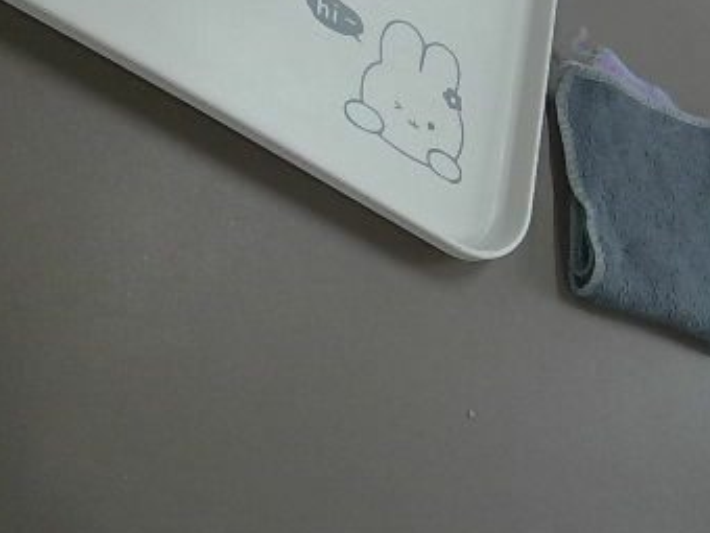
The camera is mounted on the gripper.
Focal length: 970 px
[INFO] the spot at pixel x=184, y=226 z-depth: 12.3 inches
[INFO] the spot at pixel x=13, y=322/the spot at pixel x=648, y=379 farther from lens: the spot at pixel x=648, y=379
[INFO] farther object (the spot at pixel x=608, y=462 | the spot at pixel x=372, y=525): the spot at pixel x=608, y=462
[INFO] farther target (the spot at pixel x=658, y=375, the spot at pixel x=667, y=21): the spot at pixel x=667, y=21
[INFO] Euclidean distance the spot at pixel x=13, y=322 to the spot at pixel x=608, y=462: 9.6 inches
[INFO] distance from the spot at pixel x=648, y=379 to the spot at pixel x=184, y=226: 8.9 inches
